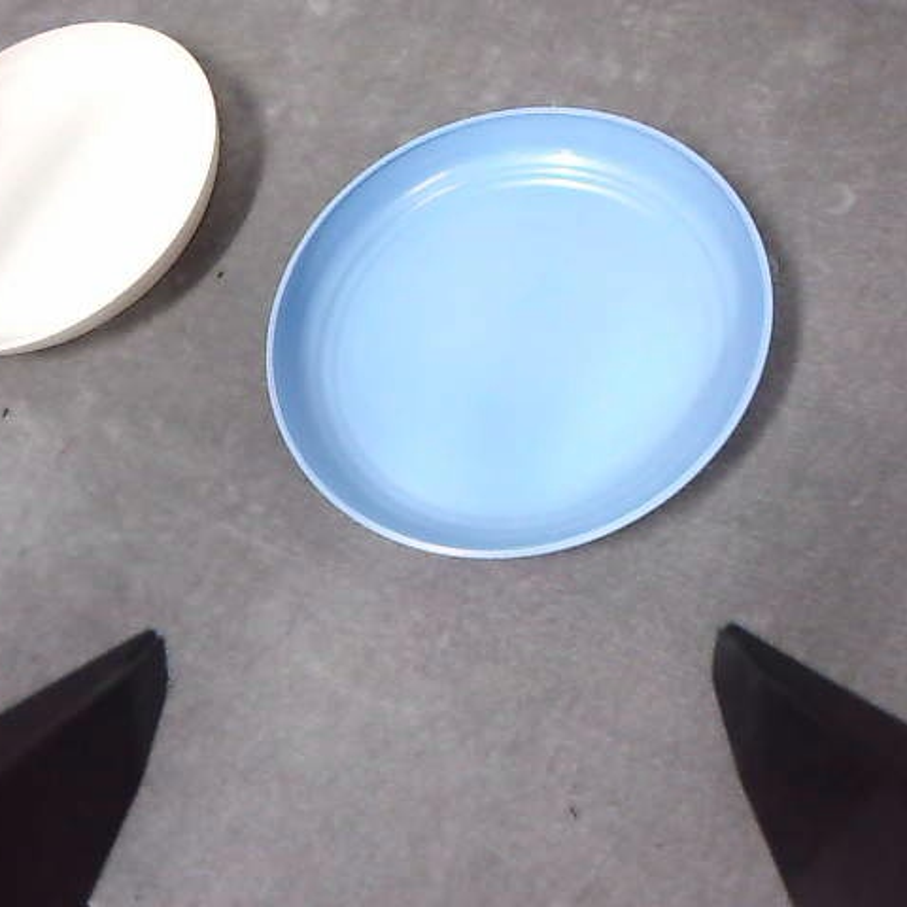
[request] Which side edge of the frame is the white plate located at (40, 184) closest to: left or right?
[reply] Left
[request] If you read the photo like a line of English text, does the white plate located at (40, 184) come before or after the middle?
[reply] Before
